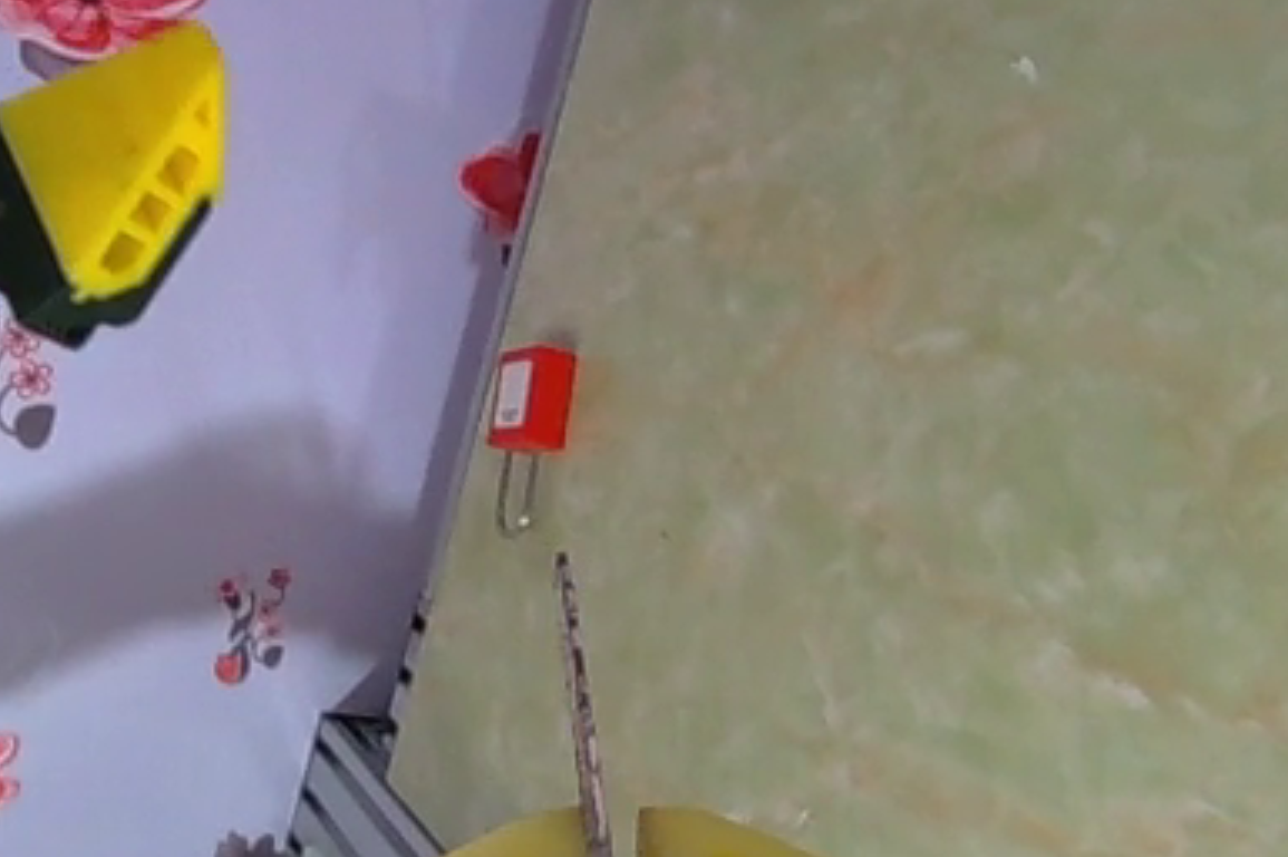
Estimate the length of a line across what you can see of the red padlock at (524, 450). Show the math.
Physical span ≈ 9.1 cm
Edge pixels: (512, 535), (541, 346)
Span in the image = √((541 - 512)² + (535 - 346)²) = 191 px
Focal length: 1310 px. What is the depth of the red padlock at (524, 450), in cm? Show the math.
Depth = focal length · physical span / span in the image = 1310 · 9.1 / 191 = 62.4 cm
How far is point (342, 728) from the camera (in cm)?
73.9
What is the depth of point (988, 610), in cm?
36.5
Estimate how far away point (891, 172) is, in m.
0.440
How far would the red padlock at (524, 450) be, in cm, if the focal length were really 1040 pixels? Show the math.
Depth = focal length · physical span / span in the image = 1040 · 9.1 / 191 = 49.5 cm
